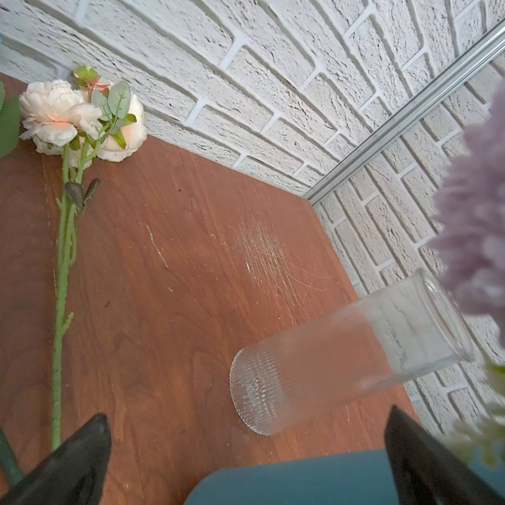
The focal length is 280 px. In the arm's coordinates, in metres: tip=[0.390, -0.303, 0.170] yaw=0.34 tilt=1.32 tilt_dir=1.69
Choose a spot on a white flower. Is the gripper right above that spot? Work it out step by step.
White flower: at (56, 109)
Spot straight below the gripper: (88, 492)
Gap right in the picture: about -0.137 m
Gap up in the picture: about 0.240 m
Picture right, in the arm's axes = (cos(yaw), sin(yaw)) = (cos(0.34), sin(0.34)) = (0.943, 0.333)
Picture up, in the arm's axes = (-sin(yaw), cos(yaw)) = (-0.333, 0.943)
Move = gap right * picture right + gap up * picture up = -0.137 * (0.943, 0.333) + 0.240 * (-0.333, 0.943) = (-0.209, 0.181) m
New position = tip + move = (0.390, -0.303) + (-0.209, 0.181) = (0.181, -0.122) m
Distance to move = sqrt((-0.209)^2 + 0.181^2) = 0.276 m
Lined up (within 0.02 m)? 0.276 >= 0.02, so no
